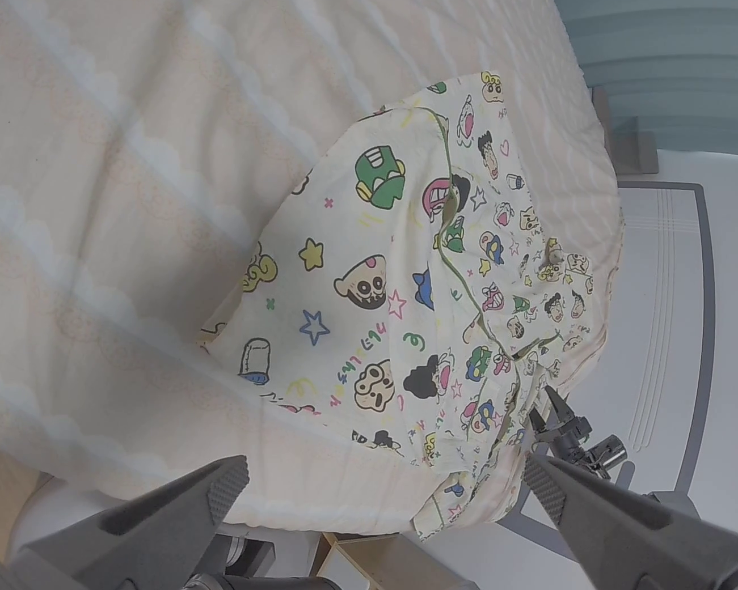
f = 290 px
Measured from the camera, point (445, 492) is 0.34 meters away.
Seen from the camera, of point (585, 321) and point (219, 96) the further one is point (585, 321).
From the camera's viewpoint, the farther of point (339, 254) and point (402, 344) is point (402, 344).
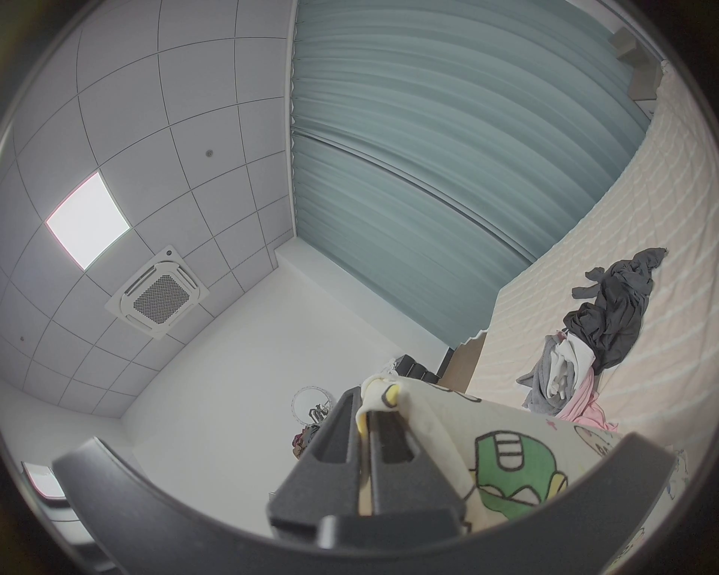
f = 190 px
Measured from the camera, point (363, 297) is 2.63 meters away.
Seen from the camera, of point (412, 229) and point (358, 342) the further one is point (358, 342).
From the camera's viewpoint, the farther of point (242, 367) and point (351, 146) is point (242, 367).
